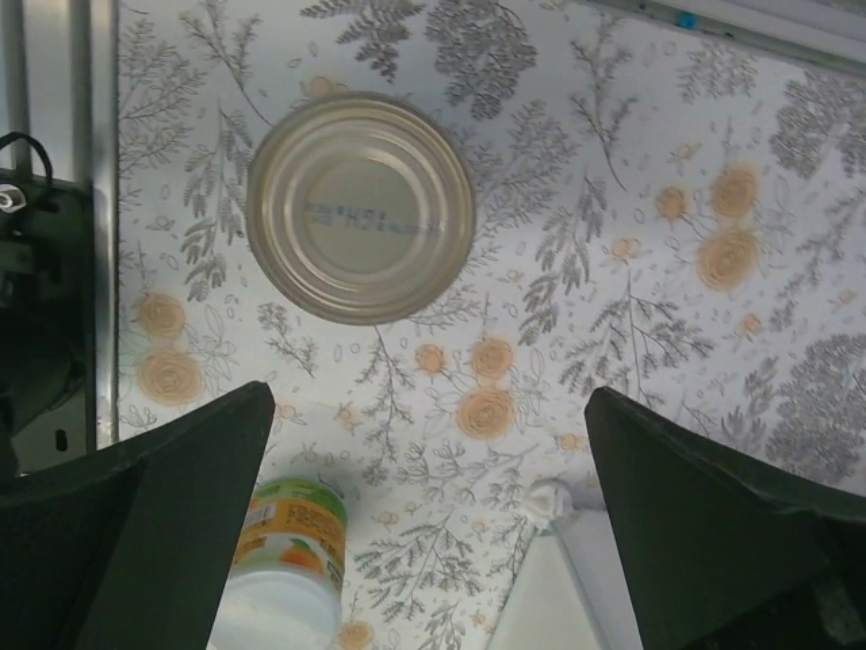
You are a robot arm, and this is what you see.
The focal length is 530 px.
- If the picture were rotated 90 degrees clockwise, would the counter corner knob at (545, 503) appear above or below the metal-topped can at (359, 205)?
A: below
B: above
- A
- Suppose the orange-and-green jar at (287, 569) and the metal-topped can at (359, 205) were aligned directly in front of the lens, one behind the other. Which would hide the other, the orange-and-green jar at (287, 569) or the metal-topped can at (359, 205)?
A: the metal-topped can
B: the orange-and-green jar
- A
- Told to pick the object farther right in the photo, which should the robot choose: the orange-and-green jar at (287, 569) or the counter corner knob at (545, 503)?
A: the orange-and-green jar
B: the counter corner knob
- B
